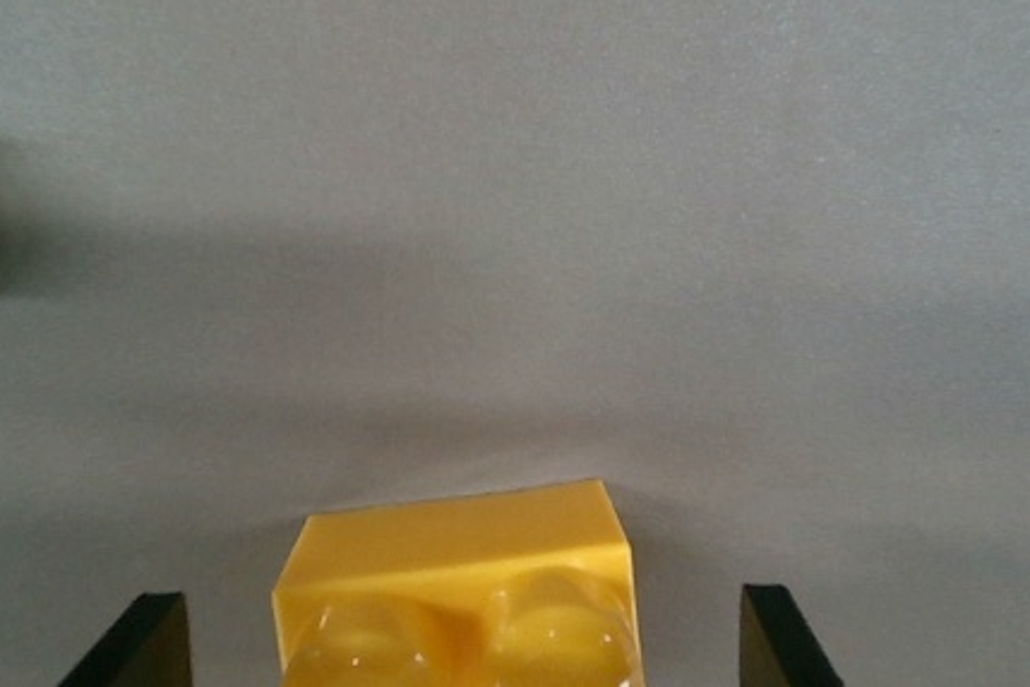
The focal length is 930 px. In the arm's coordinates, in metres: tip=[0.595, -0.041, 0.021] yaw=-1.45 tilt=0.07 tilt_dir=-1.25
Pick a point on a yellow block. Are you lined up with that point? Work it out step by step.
Yellow block: at (462, 642)
Spot straight below the gripper: (470, 607)
Gap right in the picture ≈ -0.001 m
Gap up in the picture ≈ -0.004 m
Picture right, in the arm's axes = (cos(yaw), sin(yaw)) = (cos(-1.45), sin(-1.45)) = (0.121, -0.993)
Picture up, in the arm's axes = (-sin(yaw), cos(yaw)) = (0.993, 0.121)
Move = gap right × picture right + gap up × picture up = -0.001 × (0.121, -0.993) + (-0.004) × (0.993, 0.121) = (-0.004, 0.001) m
Goal = tip + move = (0.595, -0.041) + (-0.004, 0.001) = (0.591, -0.040) m
Distance to move = √((-0.004)² + 0.001²) = 0.004 m
Lined up (within 0.02 m)? 0.004 < 0.02, so yes
